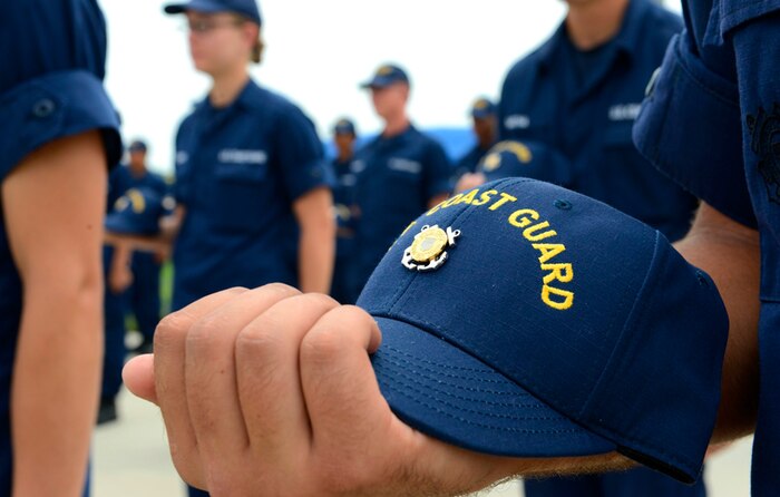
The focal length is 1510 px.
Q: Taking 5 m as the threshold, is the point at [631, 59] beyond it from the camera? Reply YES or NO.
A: NO
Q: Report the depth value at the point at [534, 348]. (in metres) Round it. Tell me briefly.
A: 0.85 m, roughly.
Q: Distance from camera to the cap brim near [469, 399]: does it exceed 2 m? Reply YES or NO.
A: NO
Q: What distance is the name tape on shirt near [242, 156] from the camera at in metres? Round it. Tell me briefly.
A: Its depth is about 2.83 m.
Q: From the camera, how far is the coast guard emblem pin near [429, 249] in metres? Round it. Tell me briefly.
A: Somewhere near 0.91 m.
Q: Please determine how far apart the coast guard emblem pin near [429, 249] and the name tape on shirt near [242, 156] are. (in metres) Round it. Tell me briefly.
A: It's about 1.95 m.
